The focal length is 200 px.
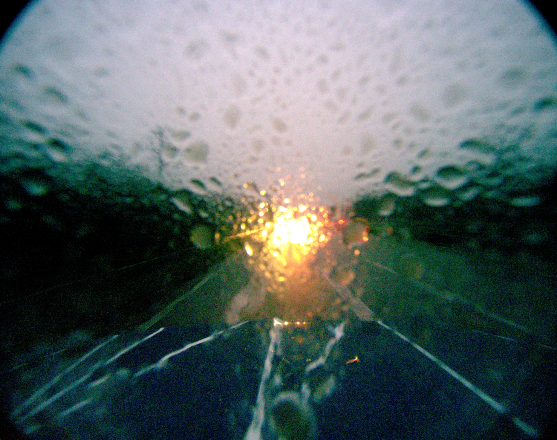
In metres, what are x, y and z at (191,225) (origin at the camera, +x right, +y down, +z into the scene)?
(-10.02, 0.39, 22.26)

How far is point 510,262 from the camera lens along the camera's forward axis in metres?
6.62

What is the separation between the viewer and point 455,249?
9810 millimetres

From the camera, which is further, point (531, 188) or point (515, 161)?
point (515, 161)

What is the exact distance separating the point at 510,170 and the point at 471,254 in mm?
53927

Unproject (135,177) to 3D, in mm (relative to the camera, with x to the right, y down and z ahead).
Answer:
(-11363, -3550, 15431)

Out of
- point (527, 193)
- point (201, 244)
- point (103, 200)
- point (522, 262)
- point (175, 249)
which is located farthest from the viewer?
point (527, 193)

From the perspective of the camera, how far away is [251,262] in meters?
8.25

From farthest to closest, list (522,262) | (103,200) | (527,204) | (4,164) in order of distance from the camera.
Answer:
(527,204), (103,200), (4,164), (522,262)

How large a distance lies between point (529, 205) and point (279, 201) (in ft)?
141

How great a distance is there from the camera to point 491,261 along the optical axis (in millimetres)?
6950

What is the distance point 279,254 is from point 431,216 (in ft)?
150

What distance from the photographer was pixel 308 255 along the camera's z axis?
9.69 meters

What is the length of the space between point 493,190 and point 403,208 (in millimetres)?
20062

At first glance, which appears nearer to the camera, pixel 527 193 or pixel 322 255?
pixel 322 255

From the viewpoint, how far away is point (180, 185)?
2232 cm

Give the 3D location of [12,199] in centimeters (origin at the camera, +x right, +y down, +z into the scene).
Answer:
(-1172, -100, 859)

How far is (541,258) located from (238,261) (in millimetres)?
11241

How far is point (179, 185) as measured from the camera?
22190mm

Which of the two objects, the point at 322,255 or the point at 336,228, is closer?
the point at 322,255

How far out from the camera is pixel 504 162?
138ft

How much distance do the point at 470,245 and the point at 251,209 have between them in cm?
5306

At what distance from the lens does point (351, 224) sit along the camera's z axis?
28701 mm
